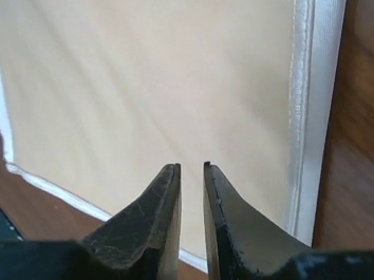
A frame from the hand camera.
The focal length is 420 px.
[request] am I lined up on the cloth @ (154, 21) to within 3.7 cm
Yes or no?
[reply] Yes
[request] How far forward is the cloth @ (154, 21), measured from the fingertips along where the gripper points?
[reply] 7.6 cm.
